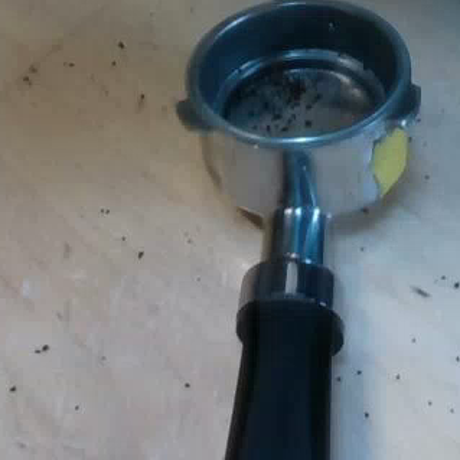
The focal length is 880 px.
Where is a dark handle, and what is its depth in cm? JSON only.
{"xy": [292, 336], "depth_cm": 20.0}
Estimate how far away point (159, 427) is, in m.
0.212
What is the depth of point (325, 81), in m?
0.257
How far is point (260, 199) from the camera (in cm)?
23.2
